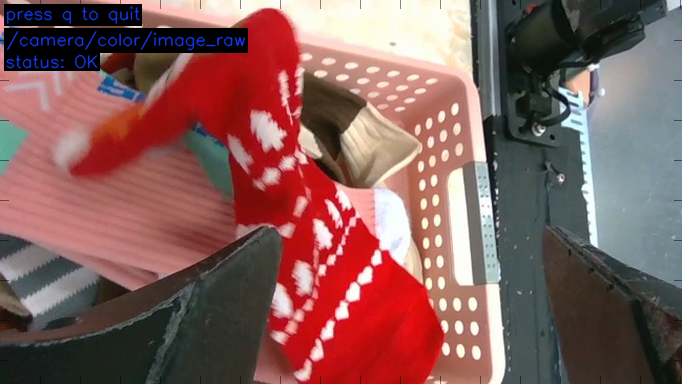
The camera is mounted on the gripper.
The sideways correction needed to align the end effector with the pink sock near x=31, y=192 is 142 millimetres left.
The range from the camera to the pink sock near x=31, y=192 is 169 millimetres.
